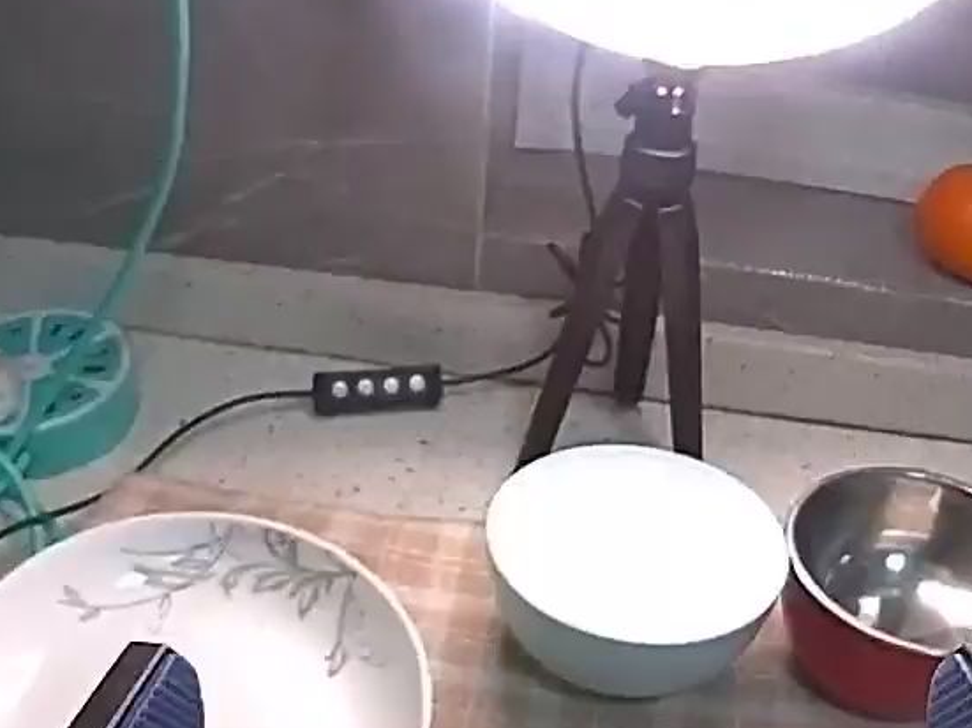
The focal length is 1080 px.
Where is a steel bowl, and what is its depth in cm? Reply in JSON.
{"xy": [914, 570], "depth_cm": 43.5}
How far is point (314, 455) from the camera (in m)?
0.545
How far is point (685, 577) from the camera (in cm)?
37.5
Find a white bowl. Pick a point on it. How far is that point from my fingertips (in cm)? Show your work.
Where the fingertips would meet: pixel (564, 638), depth ≈ 13.1 cm
White bowl: pixel (639, 570), depth ≈ 37.7 cm
Forward = object depth - fingertip depth = 37.7 - 13.1 = 24.6 cm
Right of the fingertips ≈ 2.6 cm
Down from the fingertips ≈ 4.0 cm
Total distance = √(forward² + right² + down²) = √(24.6² + 2.6² + 4.0²) = 25.1 cm
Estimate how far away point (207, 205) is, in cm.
58.3
